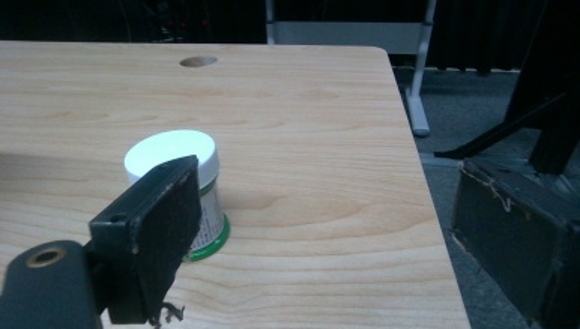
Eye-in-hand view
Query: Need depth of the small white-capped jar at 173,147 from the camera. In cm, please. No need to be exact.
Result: 15
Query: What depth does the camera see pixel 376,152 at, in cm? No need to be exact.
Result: 24
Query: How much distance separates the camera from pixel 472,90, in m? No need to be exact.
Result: 1.86
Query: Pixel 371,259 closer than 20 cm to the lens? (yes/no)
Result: Yes.
